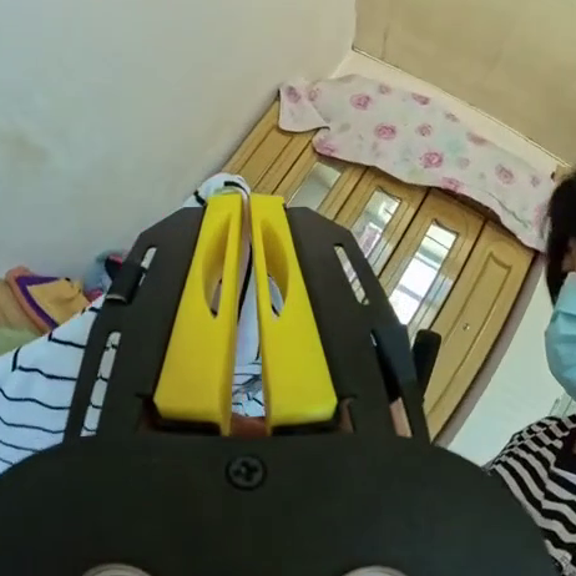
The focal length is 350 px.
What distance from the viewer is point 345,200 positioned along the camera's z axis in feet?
8.124

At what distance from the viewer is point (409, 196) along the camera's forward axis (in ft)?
8.177

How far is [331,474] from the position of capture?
0.057 metres

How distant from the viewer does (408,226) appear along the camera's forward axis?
2487 mm

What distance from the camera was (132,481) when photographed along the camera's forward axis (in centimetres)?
5.1

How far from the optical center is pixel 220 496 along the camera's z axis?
52 mm

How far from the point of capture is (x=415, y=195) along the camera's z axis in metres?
2.494

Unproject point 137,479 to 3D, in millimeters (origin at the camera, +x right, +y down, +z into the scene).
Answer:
(-23, 33, 52)

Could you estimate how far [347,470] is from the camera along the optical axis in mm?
57

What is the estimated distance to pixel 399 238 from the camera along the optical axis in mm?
2477
